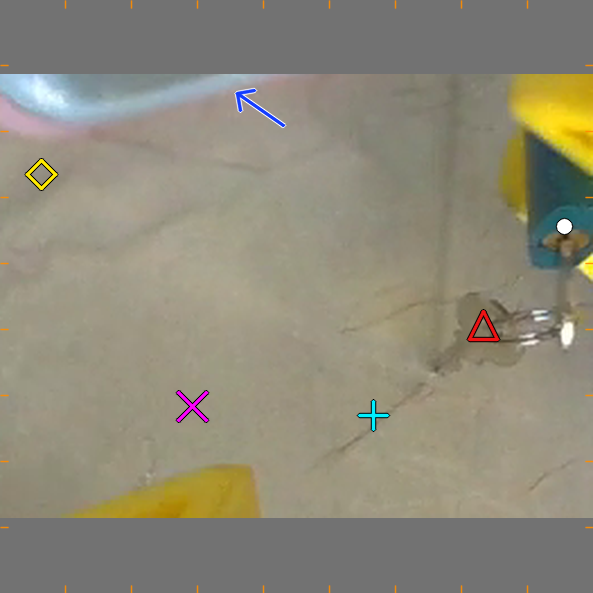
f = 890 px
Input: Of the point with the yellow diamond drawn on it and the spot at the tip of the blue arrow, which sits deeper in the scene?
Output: spot at the tip of the blue arrow
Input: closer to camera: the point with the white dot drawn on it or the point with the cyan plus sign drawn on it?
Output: point with the white dot drawn on it
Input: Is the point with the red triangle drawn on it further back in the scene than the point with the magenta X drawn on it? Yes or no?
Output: Yes.
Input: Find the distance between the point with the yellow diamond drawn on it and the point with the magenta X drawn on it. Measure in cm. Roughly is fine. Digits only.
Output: 4
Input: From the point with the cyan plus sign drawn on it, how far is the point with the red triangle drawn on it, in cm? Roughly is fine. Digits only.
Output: 3
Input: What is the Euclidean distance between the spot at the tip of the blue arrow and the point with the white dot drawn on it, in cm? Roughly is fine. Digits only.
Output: 6
